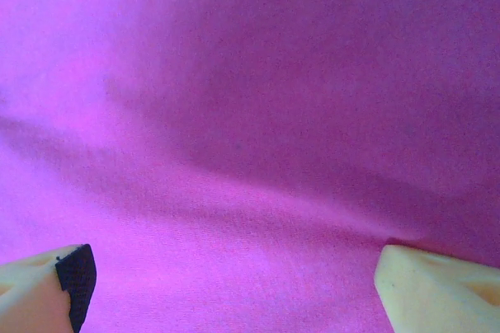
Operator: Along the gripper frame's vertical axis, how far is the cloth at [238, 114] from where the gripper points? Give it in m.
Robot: Go 0.032 meters up.
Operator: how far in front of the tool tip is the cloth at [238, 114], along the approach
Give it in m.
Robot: That'd be 0.034 meters.
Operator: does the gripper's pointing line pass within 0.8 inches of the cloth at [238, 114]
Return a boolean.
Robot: False
